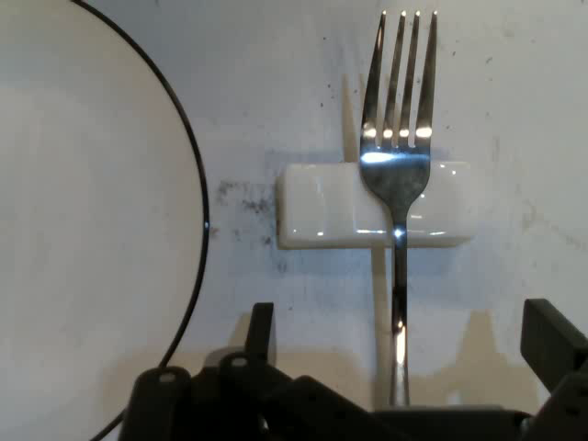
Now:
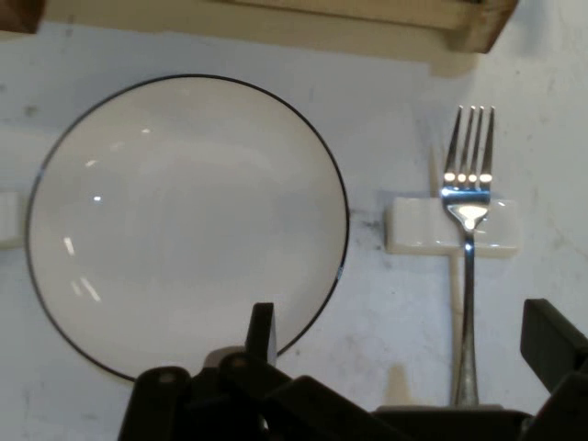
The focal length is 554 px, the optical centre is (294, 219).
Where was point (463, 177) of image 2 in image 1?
[389, 132]
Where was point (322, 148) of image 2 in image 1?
[165, 90]
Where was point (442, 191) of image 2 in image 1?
[359, 153]
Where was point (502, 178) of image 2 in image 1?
[448, 126]
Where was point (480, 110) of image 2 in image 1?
[416, 19]
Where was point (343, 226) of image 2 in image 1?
[202, 218]
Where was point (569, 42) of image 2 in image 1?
out of view
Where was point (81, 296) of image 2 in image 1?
out of view
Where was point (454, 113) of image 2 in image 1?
[376, 24]
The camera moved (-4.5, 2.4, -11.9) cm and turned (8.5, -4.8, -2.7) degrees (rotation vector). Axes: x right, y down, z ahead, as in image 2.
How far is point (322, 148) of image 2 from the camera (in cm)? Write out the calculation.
Match in image 1: (165, 90)
Lens distortion: small
With the camera's turn undone = (165, 90) rotated by (-8.5, 4.8, 2.7) degrees = (220, 171)
Disparity in x = 220 - 322 = -102 px
Pixels from centre = 220 - 294 = -74 px
Depth = (focal length * move right - pixels from centre * move ahead) / disparity = (554 * (-4.5) - (-74) * (-11.9)) / (-102) = (-2493 - 880.6) / (-102) = -3373.6 / (-102) = 33.1 cm
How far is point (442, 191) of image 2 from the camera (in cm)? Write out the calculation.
Match in image 1: (359, 153)
Lens distortion: small
With the camera's turn undone = (359, 153) rotated by (-8.5, 4.8, 2.7) degrees = (407, 239)
Disparity in y = 239 - 191 = 48 px
Pixels from centre = 239 - 219 = 20 px
Depth = (focal length * move down - pixels from centre * move ahead) / disparity = (554 * 2.4 - 20 * (-11.9)) / 48 = (1329.6 - (-238)) / 48 = 1567.6 / 48 = 32.7 cm
